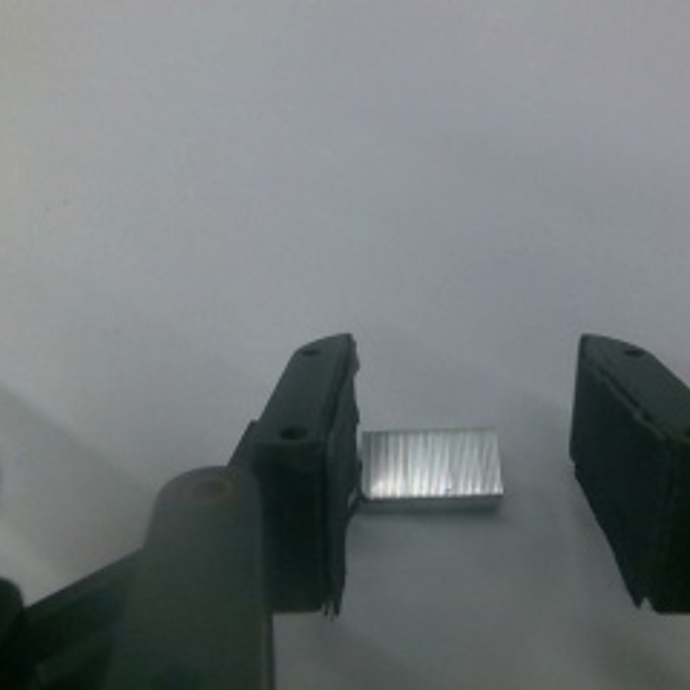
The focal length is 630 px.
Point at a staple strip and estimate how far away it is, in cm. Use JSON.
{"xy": [432, 470], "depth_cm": 11.0}
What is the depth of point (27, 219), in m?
0.14
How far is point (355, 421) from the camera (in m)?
0.10
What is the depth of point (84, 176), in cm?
15.1
